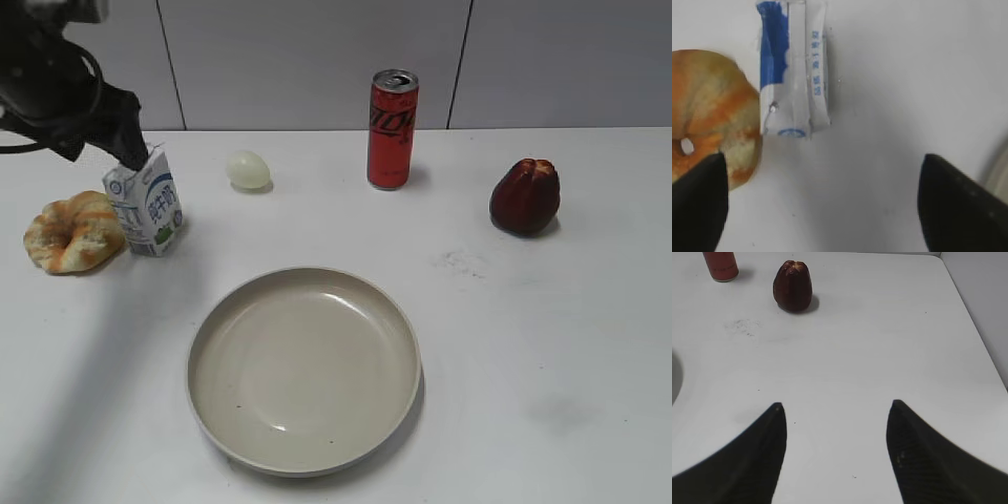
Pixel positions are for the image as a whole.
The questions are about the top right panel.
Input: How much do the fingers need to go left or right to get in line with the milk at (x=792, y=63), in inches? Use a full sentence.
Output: To be in line with the milk at (x=792, y=63), the fingertips should slide 0.5 in left.
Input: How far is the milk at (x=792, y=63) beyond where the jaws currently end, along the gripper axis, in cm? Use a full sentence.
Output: Depth-wise, along the approach, the milk at (x=792, y=63) lies in front of the fingers by 5.0 cm.
